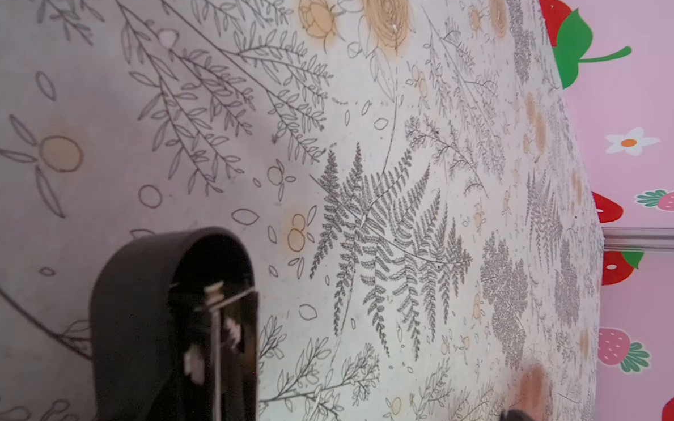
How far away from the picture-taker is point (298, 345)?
144mm

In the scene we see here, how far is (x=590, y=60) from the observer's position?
500mm

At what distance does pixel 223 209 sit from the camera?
12.0 cm

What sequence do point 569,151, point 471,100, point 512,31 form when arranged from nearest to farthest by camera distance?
point 471,100 → point 512,31 → point 569,151

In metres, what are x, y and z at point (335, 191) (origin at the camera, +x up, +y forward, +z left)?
(0.007, 0.161, 0.001)

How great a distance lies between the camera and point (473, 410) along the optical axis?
0.883ft

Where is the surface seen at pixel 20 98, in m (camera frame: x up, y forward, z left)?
(0.023, 0.081, 0.070)

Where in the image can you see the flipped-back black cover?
(169, 326)

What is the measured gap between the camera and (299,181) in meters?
0.145

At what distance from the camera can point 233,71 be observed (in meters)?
0.123

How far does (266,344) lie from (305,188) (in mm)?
55

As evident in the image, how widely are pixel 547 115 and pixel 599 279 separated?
1.381 feet

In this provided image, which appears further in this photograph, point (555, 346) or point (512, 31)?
point (555, 346)

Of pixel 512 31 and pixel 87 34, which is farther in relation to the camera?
pixel 512 31

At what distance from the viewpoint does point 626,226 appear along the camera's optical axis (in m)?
0.782

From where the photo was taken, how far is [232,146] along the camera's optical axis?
4.82 inches

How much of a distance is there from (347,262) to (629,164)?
2.178ft

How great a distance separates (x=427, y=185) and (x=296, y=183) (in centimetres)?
10.3
